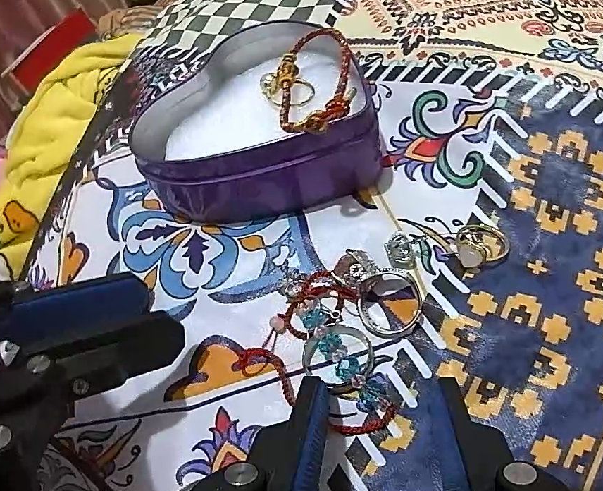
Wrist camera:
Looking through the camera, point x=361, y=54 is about 0.204 m away.
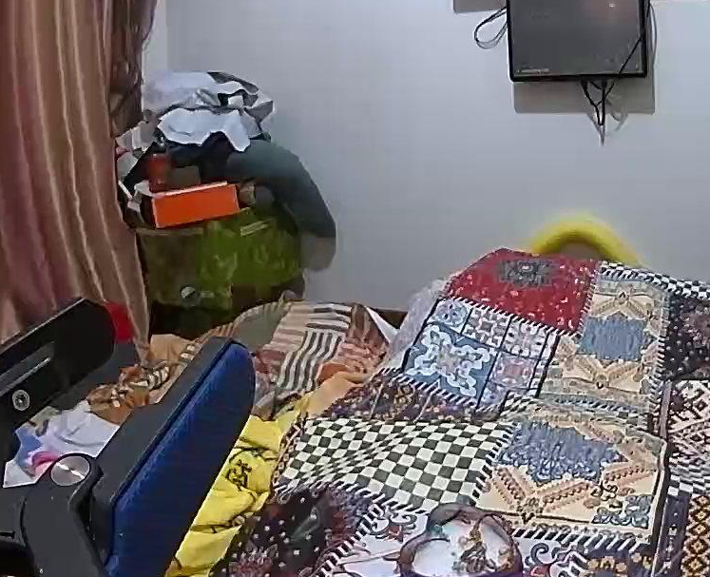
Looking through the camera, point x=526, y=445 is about 0.590 m away.
